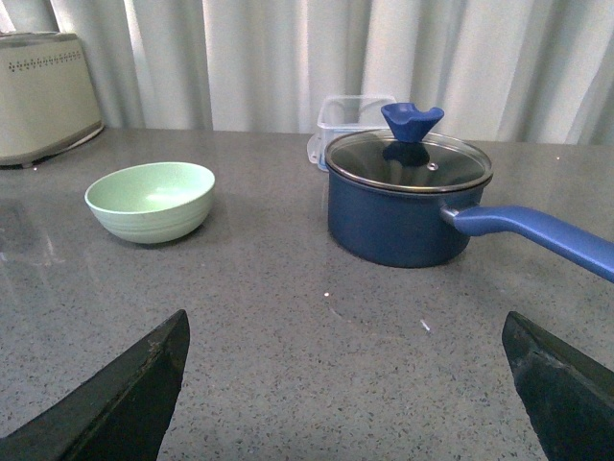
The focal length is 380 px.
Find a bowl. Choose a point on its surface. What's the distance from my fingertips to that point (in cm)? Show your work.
Where the fingertips would meet: pixel (337, 321), depth ~ 10.0 cm
Bowl: pixel (150, 202), depth ~ 46.2 cm
Forward = object depth - fingertip depth = 46.2 - 10.0 = 36.2 cm
Right of the fingertips ~ -19.9 cm
Down from the fingertips ~ -6.3 cm
Total distance = sqrt(forward**2 + right**2 + down**2) = sqrt(36.2**2 + (-19.9)**2 + (-6.3)**2) = 41.8 cm
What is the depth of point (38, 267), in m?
0.379
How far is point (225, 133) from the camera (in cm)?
76.1
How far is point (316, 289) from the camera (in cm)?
35.1
